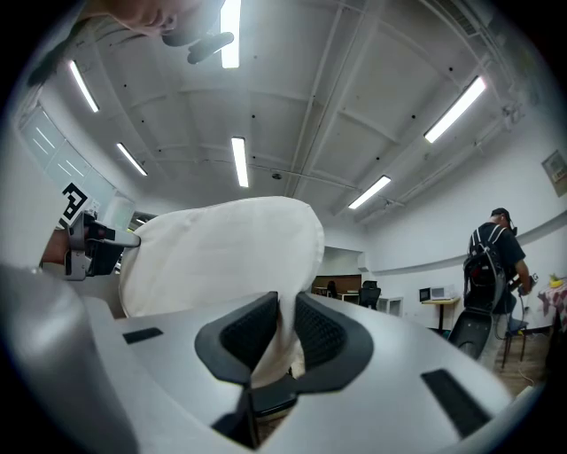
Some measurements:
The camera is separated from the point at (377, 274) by 3.394 meters.
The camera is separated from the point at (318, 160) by 2.669 meters.
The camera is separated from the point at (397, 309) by 2.422 meters.
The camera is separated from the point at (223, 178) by 3.835 meters.
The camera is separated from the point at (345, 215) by 4.259 meters.
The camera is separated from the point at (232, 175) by 3.656 meters.
